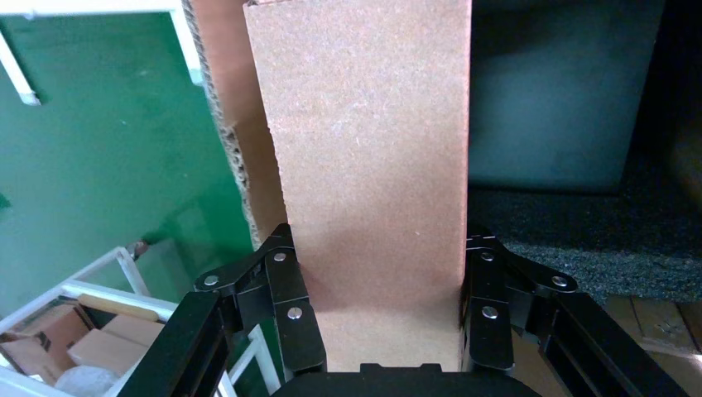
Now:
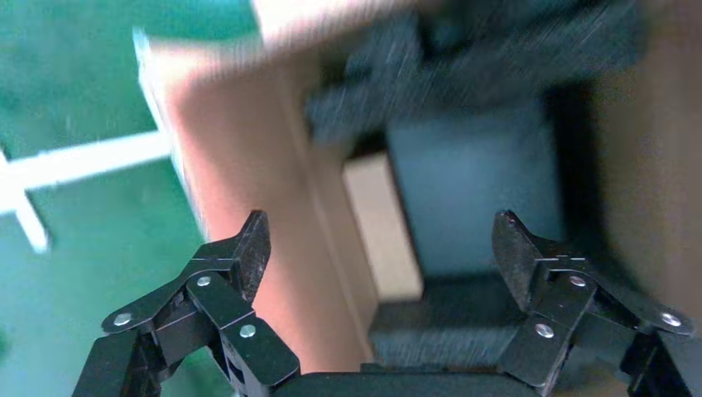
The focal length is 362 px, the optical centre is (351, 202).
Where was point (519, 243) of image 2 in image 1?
on the gripper
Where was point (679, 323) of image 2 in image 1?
on the gripper
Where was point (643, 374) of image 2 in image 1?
on the gripper
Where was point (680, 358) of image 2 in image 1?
on the gripper
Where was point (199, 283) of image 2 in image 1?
on the gripper
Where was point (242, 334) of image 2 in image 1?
on the gripper
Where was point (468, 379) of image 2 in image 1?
on the gripper
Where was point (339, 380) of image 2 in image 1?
on the gripper
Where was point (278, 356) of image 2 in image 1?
on the gripper
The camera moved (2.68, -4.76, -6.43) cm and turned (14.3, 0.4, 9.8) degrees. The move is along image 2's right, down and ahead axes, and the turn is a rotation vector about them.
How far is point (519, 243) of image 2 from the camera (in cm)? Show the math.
Same point in image 1: it moves with the camera, so can't triangulate
Depth: about 13.5 cm
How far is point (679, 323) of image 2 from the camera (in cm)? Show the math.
Same point in image 1: it moves with the camera, so can't triangulate
Depth: about 9.2 cm
